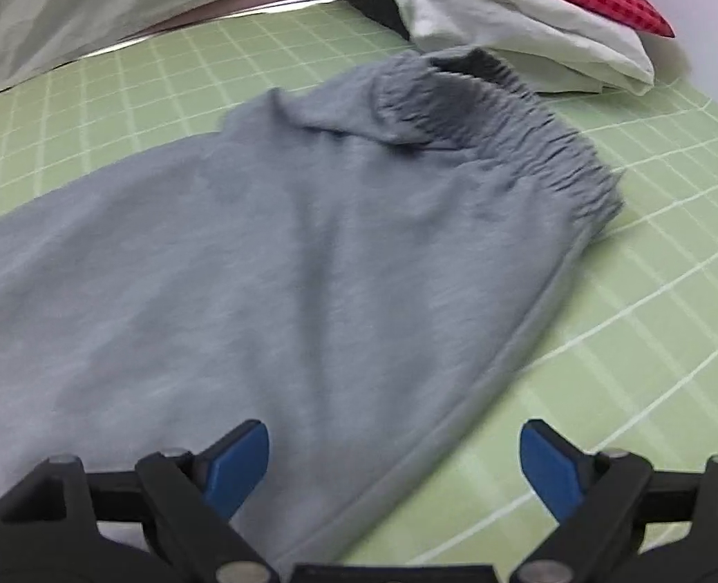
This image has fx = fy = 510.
nearest to cam (the sweatpants @ (249, 271)|point (448, 500)):
point (448, 500)
nearest to cam (point (276, 173)|point (717, 112)):
point (276, 173)
nearest to cam (point (278, 197)|point (466, 270)):
point (466, 270)
